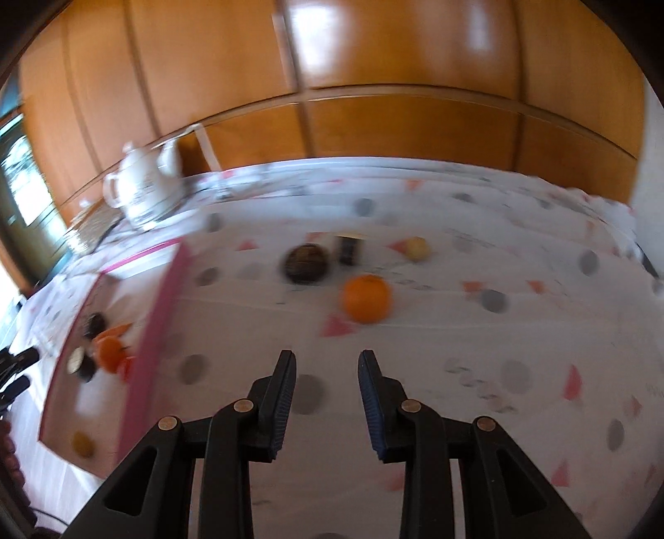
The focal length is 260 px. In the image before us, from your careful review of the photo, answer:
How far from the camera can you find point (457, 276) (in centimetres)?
22.9

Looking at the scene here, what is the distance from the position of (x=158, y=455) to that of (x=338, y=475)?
117 millimetres

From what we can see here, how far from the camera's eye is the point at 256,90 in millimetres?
345

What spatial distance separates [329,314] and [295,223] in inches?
6.23

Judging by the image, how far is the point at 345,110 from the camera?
35.3cm

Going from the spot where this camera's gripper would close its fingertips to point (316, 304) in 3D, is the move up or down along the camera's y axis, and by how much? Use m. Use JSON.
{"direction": "up", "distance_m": 0.022}

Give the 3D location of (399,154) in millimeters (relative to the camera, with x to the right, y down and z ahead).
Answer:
(126, -234, 387)

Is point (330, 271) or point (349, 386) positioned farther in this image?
point (330, 271)

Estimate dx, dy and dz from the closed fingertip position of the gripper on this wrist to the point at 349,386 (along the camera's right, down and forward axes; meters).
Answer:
(0.015, 0.032, 0.041)

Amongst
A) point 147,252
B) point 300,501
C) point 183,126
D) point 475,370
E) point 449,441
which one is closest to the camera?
point 449,441

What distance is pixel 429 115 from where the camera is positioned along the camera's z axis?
1.058ft

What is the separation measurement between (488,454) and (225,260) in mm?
304

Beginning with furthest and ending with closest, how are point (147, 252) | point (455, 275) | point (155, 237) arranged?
point (155, 237) > point (147, 252) > point (455, 275)

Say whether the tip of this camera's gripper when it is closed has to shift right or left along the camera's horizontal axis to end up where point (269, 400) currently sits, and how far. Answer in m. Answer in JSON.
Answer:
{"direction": "left", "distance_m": 0.020}

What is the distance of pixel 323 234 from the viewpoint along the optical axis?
0.991 feet

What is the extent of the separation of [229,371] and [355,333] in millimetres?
106

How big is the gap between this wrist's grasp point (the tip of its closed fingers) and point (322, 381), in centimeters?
5.5

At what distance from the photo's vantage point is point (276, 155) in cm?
44.2

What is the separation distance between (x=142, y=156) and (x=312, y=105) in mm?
346

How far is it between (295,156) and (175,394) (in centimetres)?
43.6

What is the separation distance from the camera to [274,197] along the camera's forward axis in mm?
340

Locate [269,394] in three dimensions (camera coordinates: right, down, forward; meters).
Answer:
(-0.019, 0.036, 0.079)

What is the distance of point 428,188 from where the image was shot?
0.297m

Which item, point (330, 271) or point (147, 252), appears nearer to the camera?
point (330, 271)

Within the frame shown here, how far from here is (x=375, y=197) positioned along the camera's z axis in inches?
12.56

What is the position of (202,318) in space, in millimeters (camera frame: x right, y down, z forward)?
(-122, 29, 230)

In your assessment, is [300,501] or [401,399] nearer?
[401,399]
